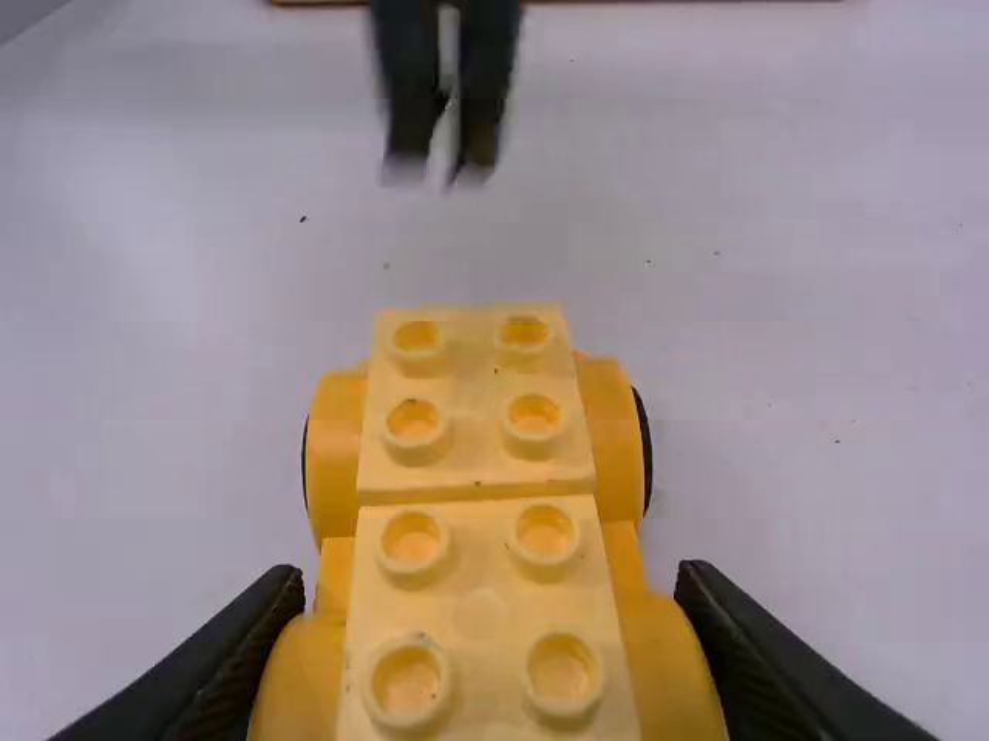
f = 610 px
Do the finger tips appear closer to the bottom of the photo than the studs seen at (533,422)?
yes

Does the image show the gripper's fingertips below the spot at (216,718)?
no

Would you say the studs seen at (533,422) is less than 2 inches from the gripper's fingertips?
yes

